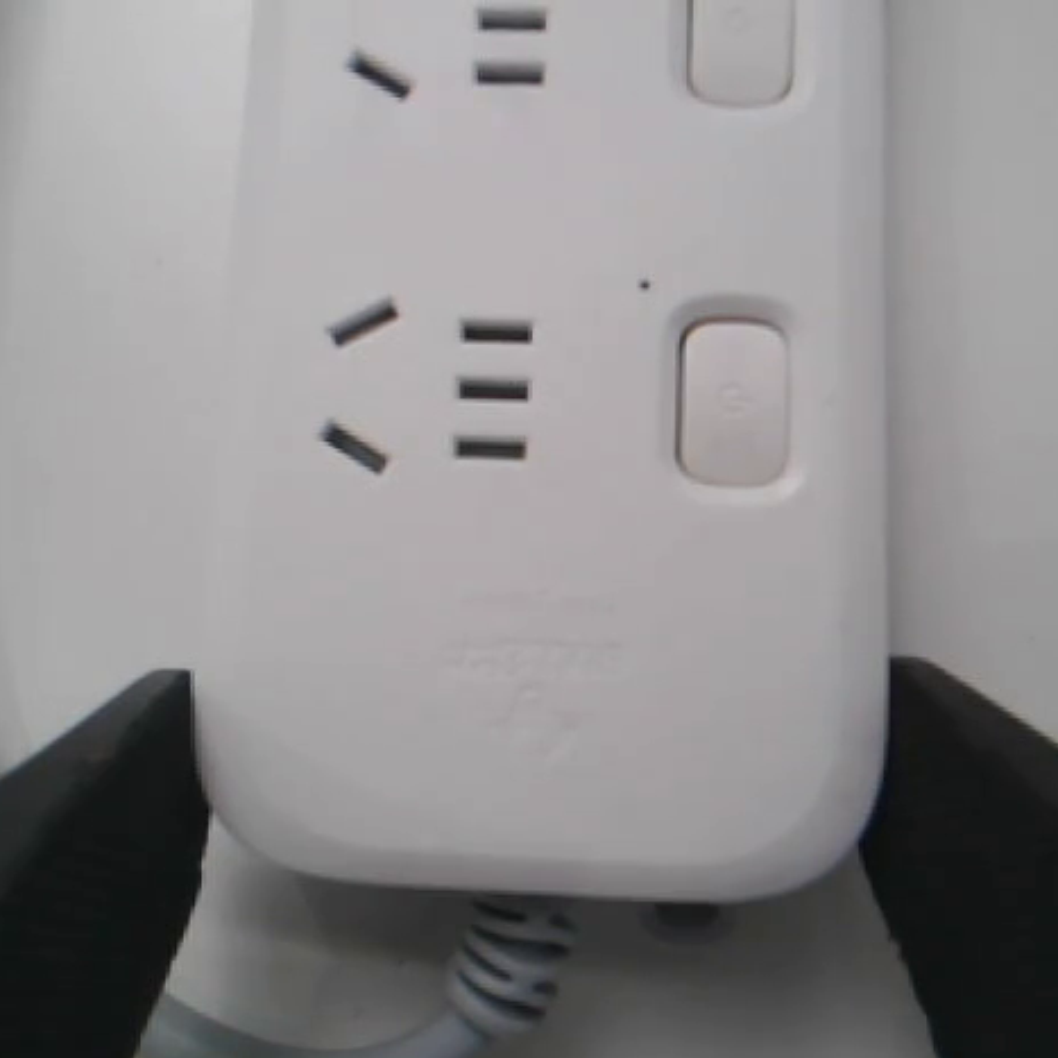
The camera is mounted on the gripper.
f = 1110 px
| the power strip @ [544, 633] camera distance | 11 centimetres |
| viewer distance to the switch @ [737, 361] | 11 centimetres |
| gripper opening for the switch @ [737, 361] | 1 centimetre |
